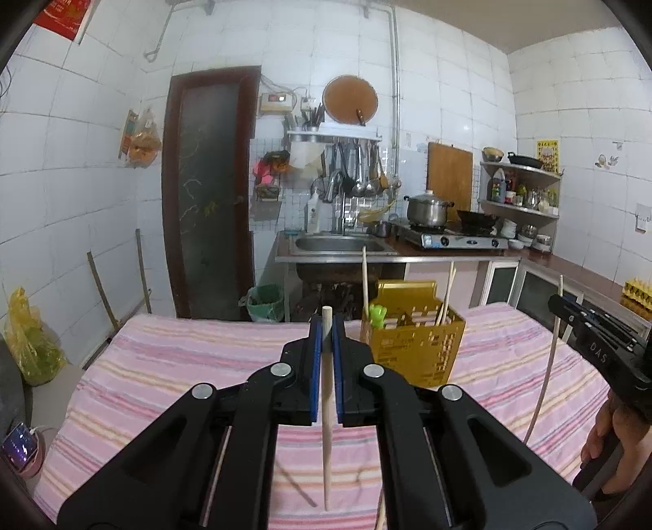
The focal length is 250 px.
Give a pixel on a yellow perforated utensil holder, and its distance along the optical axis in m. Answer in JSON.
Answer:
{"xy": [412, 347], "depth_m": 0.333}

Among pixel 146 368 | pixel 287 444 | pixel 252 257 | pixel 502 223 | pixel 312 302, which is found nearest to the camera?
pixel 287 444

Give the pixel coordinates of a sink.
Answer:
[338, 245]

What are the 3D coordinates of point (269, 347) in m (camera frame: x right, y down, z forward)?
(-0.109, 0.171, 0.459)

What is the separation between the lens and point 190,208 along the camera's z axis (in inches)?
59.00

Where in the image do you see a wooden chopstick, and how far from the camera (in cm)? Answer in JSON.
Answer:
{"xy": [326, 416], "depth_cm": 10.3}

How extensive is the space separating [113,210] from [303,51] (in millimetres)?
1622

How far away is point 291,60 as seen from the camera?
50.59 inches

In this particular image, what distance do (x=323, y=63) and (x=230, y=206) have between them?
3.834 feet

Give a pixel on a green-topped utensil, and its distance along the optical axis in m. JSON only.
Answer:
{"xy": [377, 316], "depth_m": 0.310}

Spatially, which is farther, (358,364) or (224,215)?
(224,215)

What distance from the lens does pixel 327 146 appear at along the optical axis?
1441 millimetres

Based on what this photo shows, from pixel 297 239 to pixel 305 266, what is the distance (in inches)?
10.71

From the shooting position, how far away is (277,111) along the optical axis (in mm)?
1379

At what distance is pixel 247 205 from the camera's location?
1541 millimetres

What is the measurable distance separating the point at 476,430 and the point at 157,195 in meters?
1.885

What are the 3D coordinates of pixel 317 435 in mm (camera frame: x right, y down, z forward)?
(-12, 235, 277)

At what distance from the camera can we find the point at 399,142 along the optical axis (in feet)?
5.106

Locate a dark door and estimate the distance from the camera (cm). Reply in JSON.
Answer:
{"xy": [208, 192], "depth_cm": 148.9}

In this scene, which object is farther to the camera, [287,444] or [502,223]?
[502,223]

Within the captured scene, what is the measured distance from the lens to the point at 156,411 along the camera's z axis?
0.258m

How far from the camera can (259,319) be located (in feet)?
4.361

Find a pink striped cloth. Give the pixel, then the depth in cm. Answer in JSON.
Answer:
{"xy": [183, 367], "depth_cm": 36.6}
